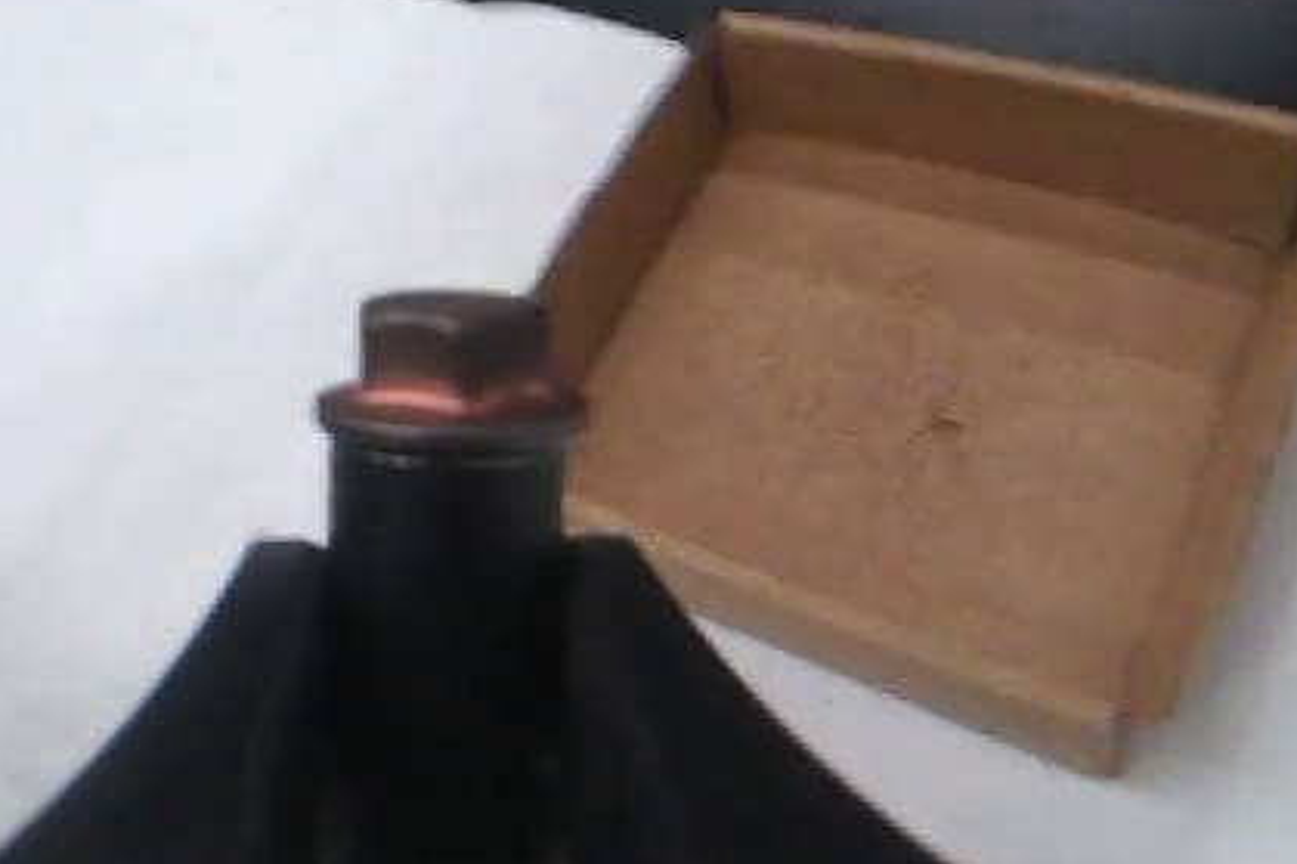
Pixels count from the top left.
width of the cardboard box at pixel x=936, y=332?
About 16.6 cm
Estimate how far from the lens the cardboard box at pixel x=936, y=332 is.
About 38.7 cm
